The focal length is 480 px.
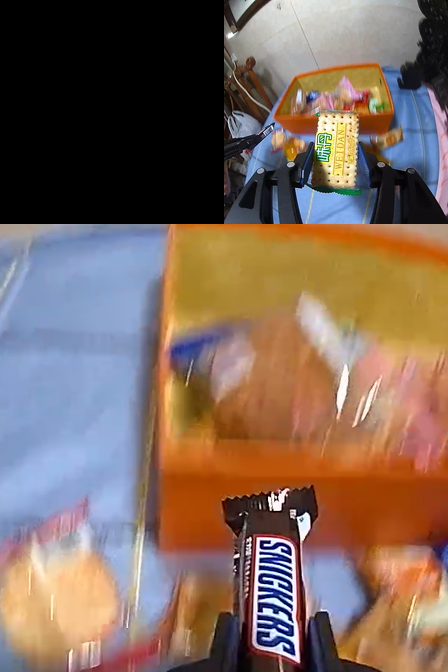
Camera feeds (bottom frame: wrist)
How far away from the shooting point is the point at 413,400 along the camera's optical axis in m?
0.284

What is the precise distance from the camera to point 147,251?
0.451 metres

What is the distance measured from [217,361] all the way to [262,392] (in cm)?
3.6

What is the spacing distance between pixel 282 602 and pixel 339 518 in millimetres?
144

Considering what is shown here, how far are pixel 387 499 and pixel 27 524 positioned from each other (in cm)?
21.3

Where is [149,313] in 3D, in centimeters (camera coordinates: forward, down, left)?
(40.4, -11.6, 6.5)

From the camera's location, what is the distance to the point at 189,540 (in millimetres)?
264

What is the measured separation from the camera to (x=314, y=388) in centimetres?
23.4

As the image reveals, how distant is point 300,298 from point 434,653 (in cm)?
28.5

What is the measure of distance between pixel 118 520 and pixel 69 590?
59 millimetres

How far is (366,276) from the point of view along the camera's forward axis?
1.195 ft

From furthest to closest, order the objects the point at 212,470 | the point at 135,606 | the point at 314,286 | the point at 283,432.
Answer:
the point at 314,286 → the point at 135,606 → the point at 283,432 → the point at 212,470

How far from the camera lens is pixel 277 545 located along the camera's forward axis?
127mm

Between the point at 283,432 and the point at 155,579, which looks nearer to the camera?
the point at 283,432

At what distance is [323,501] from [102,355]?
22.7cm

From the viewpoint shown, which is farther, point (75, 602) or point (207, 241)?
point (207, 241)

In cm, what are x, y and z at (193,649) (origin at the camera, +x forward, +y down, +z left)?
(23.5, 10.3, 1.7)

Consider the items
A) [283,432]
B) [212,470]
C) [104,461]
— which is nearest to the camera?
[212,470]

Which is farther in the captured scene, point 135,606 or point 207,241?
point 207,241

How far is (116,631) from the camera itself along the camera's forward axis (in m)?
0.252

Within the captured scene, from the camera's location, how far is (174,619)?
26.3cm

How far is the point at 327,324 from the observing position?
250 mm

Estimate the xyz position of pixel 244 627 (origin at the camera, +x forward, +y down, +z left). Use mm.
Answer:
(103, 40, -4)
